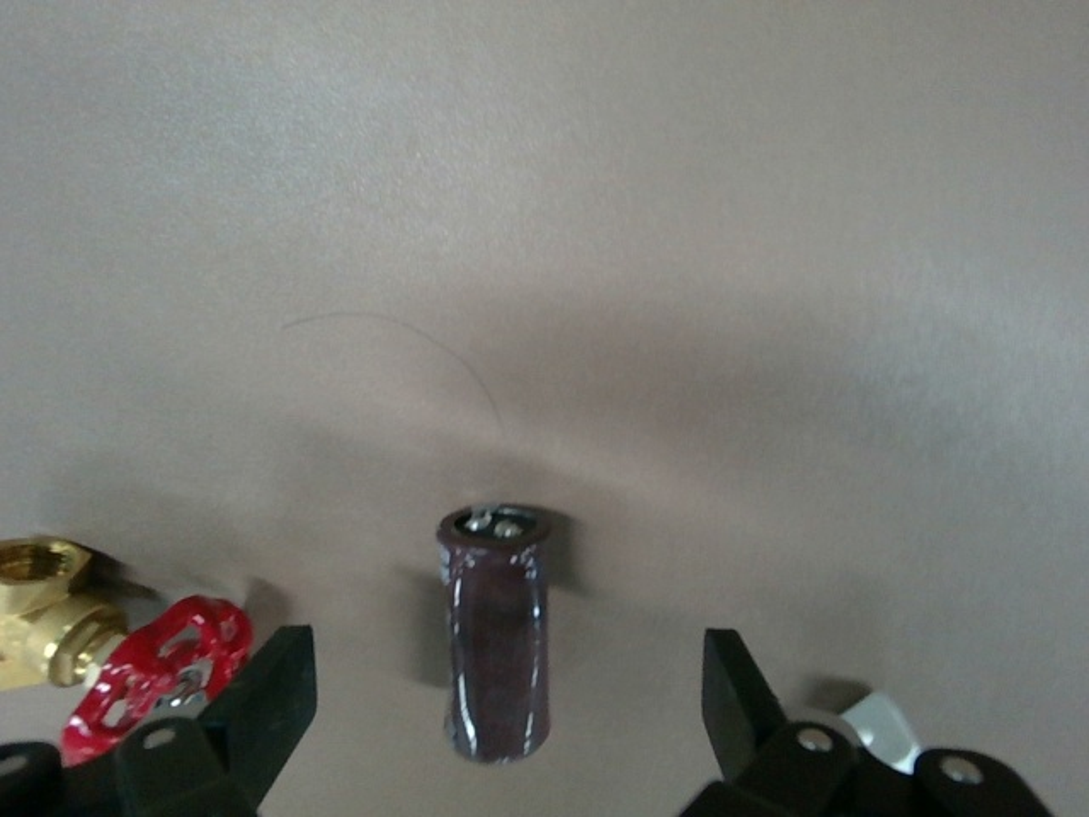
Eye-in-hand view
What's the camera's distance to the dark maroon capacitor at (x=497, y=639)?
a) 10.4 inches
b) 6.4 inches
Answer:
b) 6.4 inches
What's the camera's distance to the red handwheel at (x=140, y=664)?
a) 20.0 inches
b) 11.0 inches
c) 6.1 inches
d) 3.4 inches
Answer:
c) 6.1 inches
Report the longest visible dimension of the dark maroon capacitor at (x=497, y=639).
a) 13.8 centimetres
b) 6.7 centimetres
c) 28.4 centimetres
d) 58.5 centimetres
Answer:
b) 6.7 centimetres
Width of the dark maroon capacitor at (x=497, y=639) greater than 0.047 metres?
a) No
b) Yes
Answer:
a) No
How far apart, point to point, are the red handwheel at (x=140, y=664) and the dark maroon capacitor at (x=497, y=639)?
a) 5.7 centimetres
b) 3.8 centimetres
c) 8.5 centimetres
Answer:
c) 8.5 centimetres
